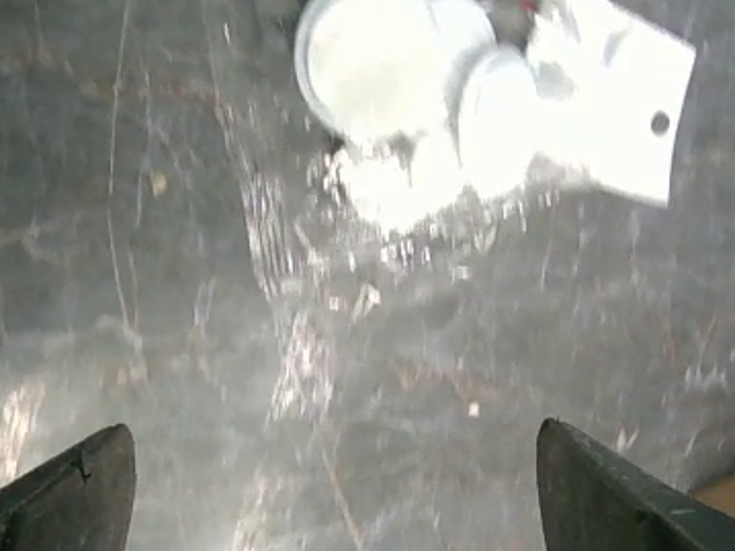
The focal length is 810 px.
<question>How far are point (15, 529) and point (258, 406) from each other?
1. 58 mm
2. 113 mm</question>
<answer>2</answer>
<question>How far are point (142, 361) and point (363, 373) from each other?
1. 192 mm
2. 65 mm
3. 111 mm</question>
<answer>2</answer>
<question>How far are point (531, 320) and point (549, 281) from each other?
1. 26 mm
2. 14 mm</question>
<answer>2</answer>
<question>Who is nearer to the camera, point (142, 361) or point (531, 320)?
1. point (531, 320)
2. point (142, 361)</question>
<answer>2</answer>
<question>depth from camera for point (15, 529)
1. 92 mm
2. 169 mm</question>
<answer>1</answer>
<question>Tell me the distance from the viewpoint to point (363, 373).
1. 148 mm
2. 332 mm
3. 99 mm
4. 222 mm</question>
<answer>4</answer>
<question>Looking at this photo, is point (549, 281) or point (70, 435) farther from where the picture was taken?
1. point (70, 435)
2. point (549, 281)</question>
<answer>2</answer>
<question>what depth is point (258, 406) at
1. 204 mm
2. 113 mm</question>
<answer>1</answer>
